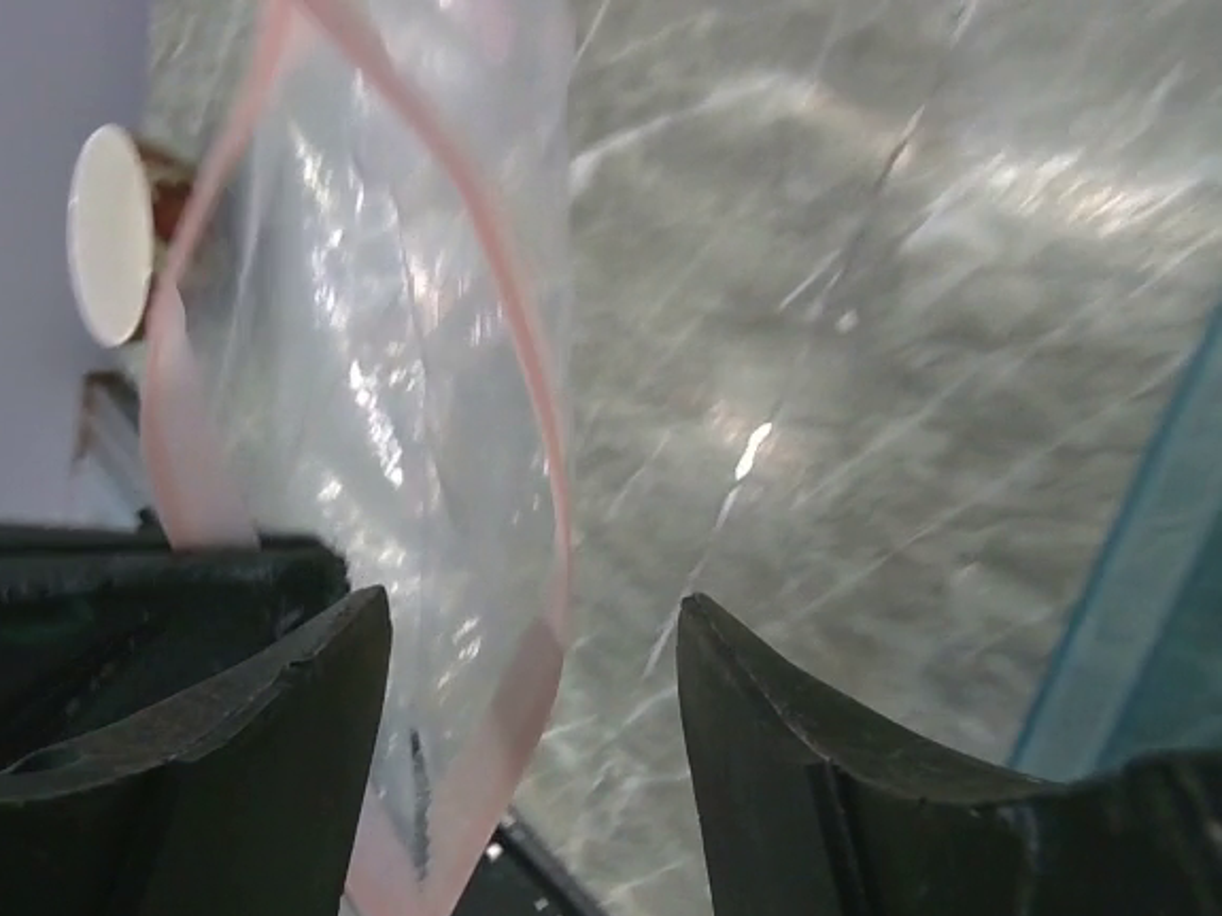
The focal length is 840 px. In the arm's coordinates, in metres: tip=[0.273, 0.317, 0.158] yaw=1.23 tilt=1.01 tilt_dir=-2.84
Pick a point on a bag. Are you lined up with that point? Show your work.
Bag: pixel (398, 126)
Where the gripper would land, going straight down: (879, 522)
Gap right in the image ≈ -0.218 m
Gap up in the image ≈ 0.157 m
Image right, in the arm's axes = (cos(yaw), sin(yaw)) = (cos(1.23), sin(1.23)) = (0.334, 0.942)
Image up, in the arm's axes = (-sin(yaw), cos(yaw)) = (-0.942, 0.334)
Move = gap right · image right + gap up · image up = -0.218 · (0.334, 0.942) + 0.157 · (-0.942, 0.334) = (-0.221, -0.153) m
New position = tip + move = (0.273, 0.317) + (-0.221, -0.153) = (0.052, 0.164) m
Length of the move = √((-0.221)² + (-0.153)²) = 0.269 m
Lined up (within 0.02 m)? 0.269 ≥ 0.02, so no
